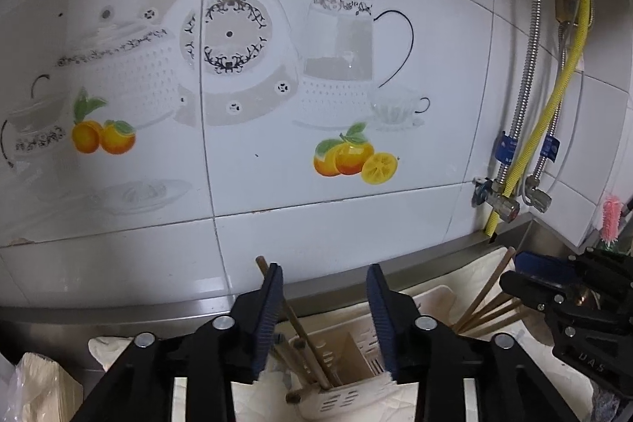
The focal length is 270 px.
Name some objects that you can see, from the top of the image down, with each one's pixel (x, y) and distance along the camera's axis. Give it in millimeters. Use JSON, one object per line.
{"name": "metal water valve", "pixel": [535, 197], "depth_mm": 384}
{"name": "metal water valve", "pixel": [507, 208], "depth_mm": 330}
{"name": "white plastic basket", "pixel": [350, 350], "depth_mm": 254}

